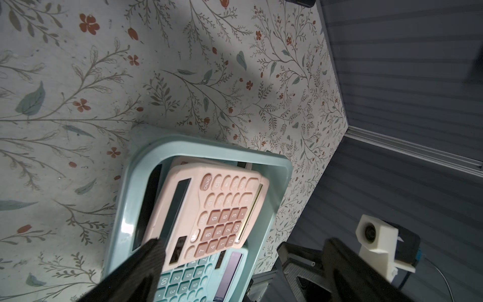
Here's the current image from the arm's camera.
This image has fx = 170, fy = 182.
Operator: What is the remaining forward travel for the fingers to reach the calculator located at (212, 196)?
Options: 4.0 cm | 8.8 cm
Robot: 8.8 cm
Operator: State the lateral offset of the calculator located at (212, 196) with respect to the gripper tips.
Options: 3.3 cm to the right | 3.3 cm to the left
Robot: 3.3 cm to the left
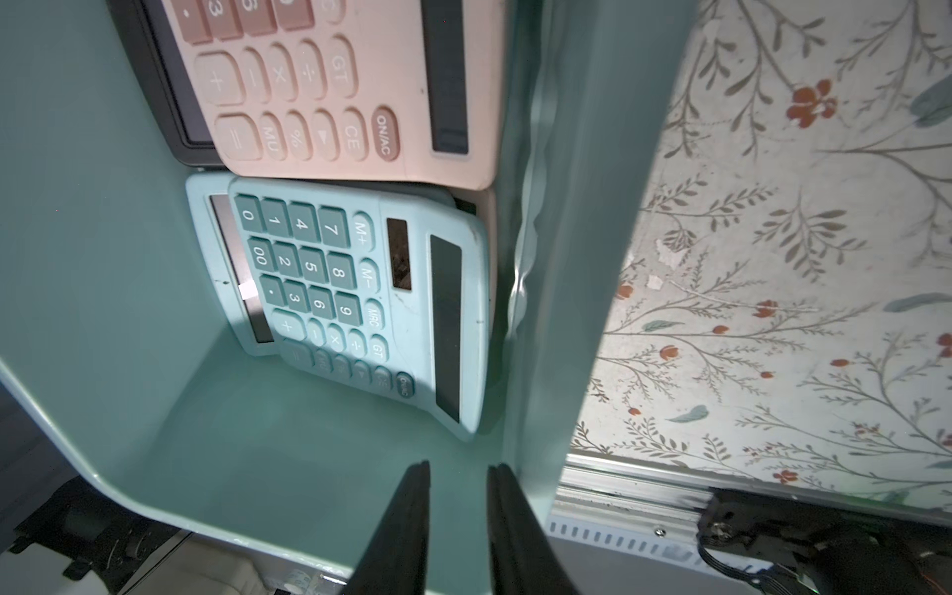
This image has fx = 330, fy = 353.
Operator: What is the remaining forward travel for the fingers to reach the pale mint storage box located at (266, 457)?
Options: 9.5 cm | 6.1 cm
Robot: 6.1 cm
Operator: State the lateral offset of the calculator located at (342, 89) with respect to the gripper tips.
Options: 4.7 cm to the right | 4.7 cm to the left
Robot: 4.7 cm to the left
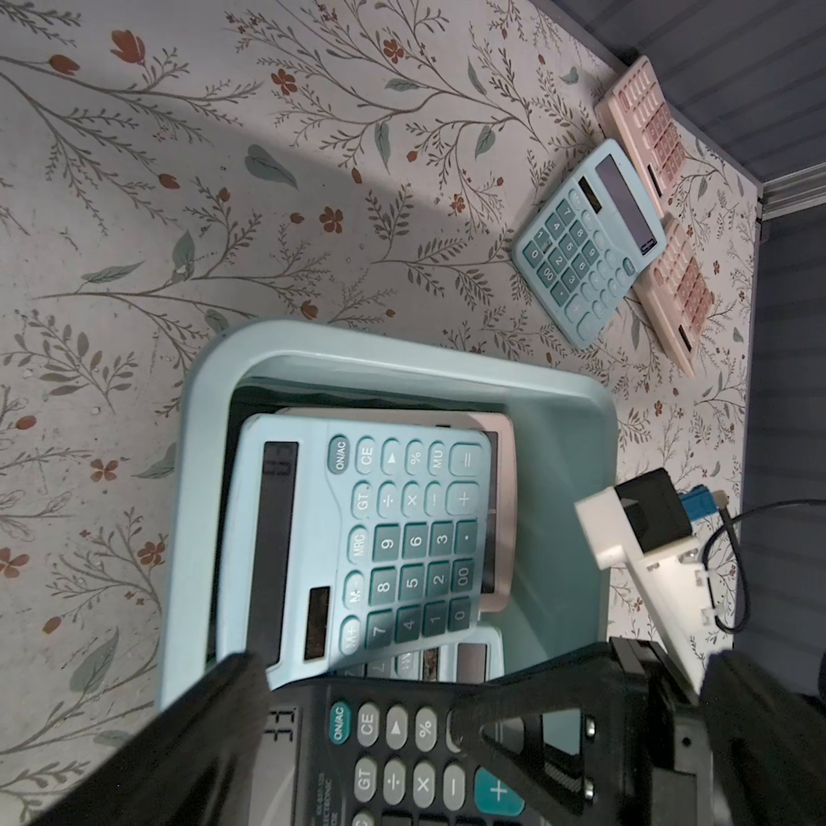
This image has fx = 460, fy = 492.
Operator: What is the remaining forward travel for the fingers to reach the black calculator located at (362, 761)?
Options: 5.5 cm | 9.2 cm
Robot: 5.5 cm
Operator: State the lateral offset of the black calculator located at (362, 761) with respect to the gripper tips.
Options: 5.1 cm to the right | 5.1 cm to the left
Robot: 5.1 cm to the left
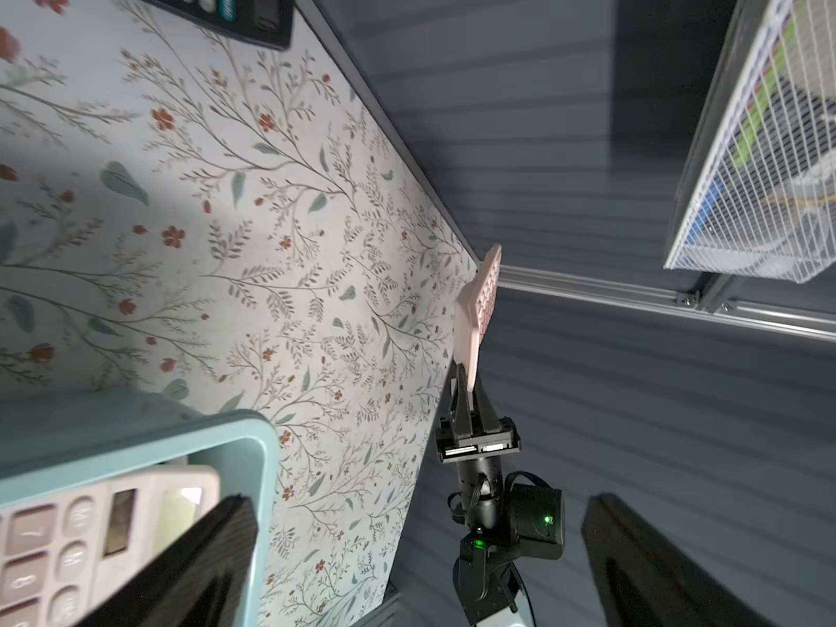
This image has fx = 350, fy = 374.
Operator: What is the remaining forward travel for the fingers to reach the calculator located at (20, 567)?
Options: 3.2 cm | 5.4 cm
Robot: 3.2 cm
Operator: State the lateral offset of the calculator located at (20, 567) with respect to the gripper tips.
Options: 17.9 cm to the left | 17.9 cm to the right
Robot: 17.9 cm to the left
